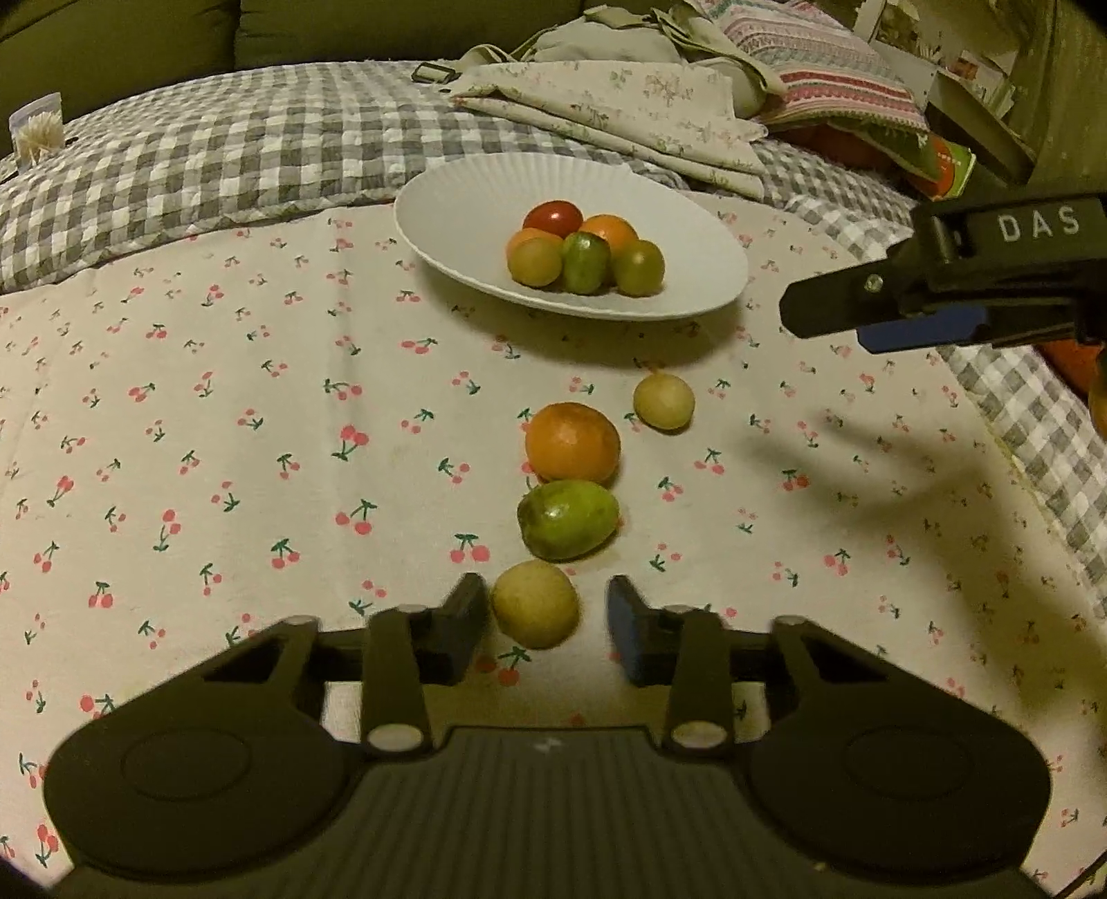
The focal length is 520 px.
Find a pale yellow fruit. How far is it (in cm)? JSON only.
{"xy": [533, 604], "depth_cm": 14.8}
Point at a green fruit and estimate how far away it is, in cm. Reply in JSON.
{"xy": [567, 518], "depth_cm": 17.4}
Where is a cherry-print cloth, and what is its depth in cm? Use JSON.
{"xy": [208, 449], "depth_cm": 18.7}
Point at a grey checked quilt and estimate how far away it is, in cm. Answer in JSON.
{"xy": [208, 159], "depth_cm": 26.9}
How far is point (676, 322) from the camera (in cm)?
29.2
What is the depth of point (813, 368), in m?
0.289
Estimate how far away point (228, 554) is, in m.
0.161
